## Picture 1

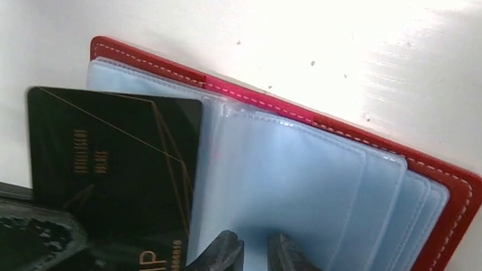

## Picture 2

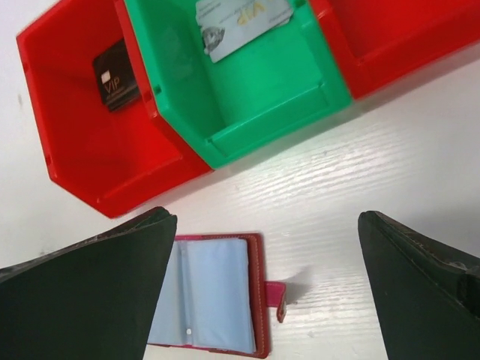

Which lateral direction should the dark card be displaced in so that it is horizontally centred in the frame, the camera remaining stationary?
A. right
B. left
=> A
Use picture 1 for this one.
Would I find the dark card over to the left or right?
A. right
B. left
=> B
